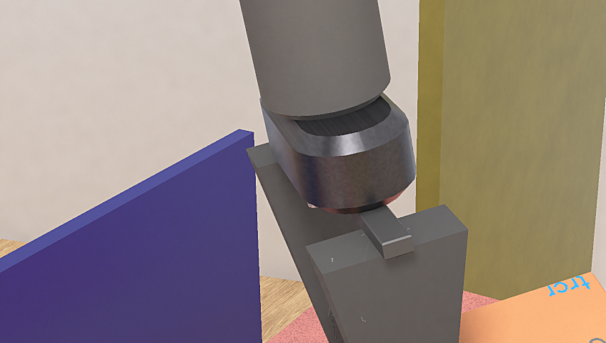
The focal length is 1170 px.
<question>Estimate how far from the lens pixel 253,185 is. I need it in meters. Answer in a sentence.</question>
<answer>The distance from the camera to pixel 253,185 is 1.3 metres.</answer>
<question>How much further from the camera does pixel 424,67 appear to be than pixel 311,184? I need it in meters. Answer in a sentence.</question>
<answer>From the camera, pixel 424,67 is more distant than pixel 311,184 by 1.1 metres.</answer>
<question>Depth reading at pixel 217,133? I need it in meters. Answer in a sentence.</question>
<answer>From where the picture was taken, pixel 217,133 is about 2.9 metres away.</answer>
<question>How far is pixel 311,184 located from pixel 424,67? I need it in meters. Answer in a sentence.</question>
<answer>The distance from pixel 311,184 to pixel 424,67 is 1.1 metres.</answer>
<question>In this photo, does pixel 379,93 lie less than 0.62 metres from the point the shot was taken from? Return a boolean.</question>
<answer>true</answer>
<question>From this vantage point, how far off is pixel 247,100? I need it in meters. Answer in a sentence.</question>
<answer>Pixel 247,100 lies at roughly 2.8 metres from the camera.</answer>
